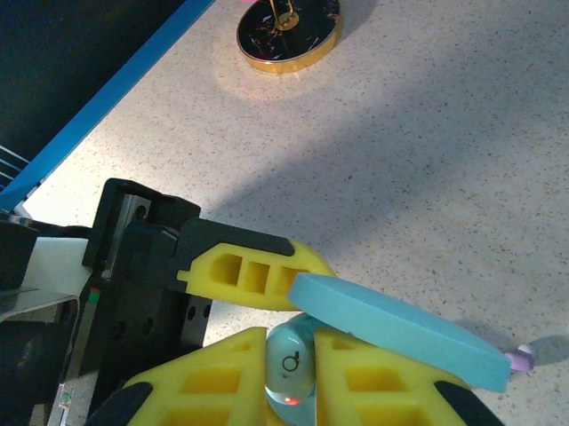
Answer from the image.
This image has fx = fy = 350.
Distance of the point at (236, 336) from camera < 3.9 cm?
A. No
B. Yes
A.
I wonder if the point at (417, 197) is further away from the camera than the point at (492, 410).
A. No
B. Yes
B.
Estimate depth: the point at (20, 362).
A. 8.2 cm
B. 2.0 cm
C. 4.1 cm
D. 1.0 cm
A.
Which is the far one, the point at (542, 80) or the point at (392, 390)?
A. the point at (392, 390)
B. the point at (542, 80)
B.
